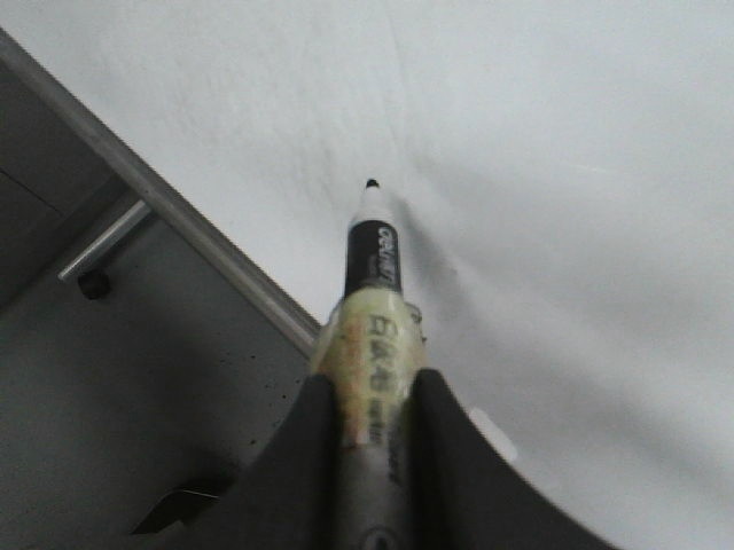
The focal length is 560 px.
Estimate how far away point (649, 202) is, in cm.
15.6
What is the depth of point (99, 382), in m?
1.20
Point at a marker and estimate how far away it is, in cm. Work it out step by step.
Position in the image: (371, 352)
Edge pixels: (312, 364), (424, 364)
Apparent size = 424 - 312 = 112 px
Actual size ~ 2.4 cm
Distance = focal length * actual size / apparent size = 560 * 2.4 / 112 = 12.0 cm
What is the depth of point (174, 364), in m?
1.19
